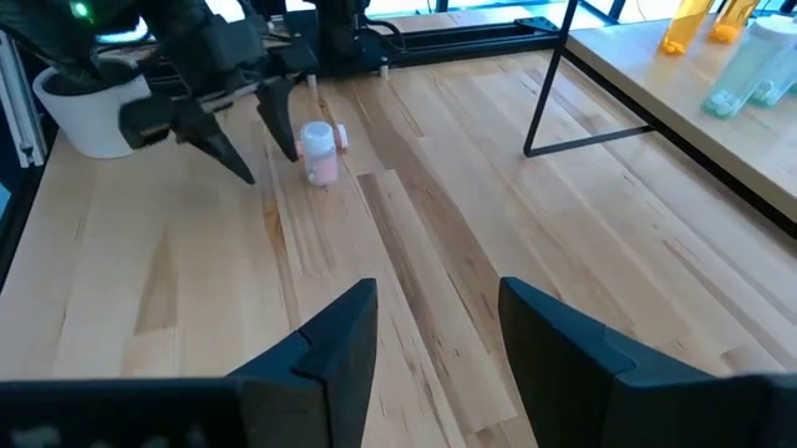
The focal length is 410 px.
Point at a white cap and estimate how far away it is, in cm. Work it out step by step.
Position in the image: (316, 131)
Edges: (314, 121), (321, 154)
Apparent size = sqrt((321 - 314)**2 + (154 - 121)**2) = 34 px
Real size ~ 3.5 cm
Distance = focal length * real size / apparent size = 410 * 3.5 / 34 = 42.2 cm
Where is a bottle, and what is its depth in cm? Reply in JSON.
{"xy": [685, 20], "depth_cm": 34.1}
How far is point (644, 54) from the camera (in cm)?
35.5
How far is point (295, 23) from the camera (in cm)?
61.9
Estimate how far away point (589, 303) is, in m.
0.354
